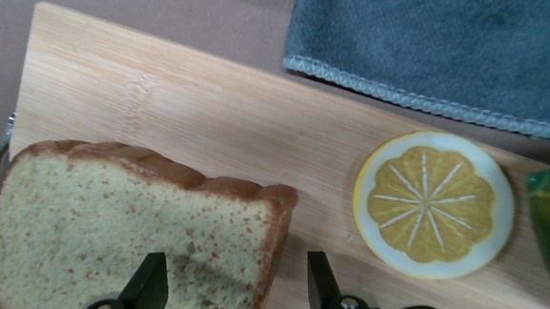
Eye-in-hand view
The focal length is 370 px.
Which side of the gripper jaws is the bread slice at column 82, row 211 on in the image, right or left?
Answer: left
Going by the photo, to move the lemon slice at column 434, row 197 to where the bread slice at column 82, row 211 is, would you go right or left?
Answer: left
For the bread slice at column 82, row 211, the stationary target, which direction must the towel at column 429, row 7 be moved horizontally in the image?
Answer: left
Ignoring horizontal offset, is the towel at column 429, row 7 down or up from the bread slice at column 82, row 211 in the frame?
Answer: up
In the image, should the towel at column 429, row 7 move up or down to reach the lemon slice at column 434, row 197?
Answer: down
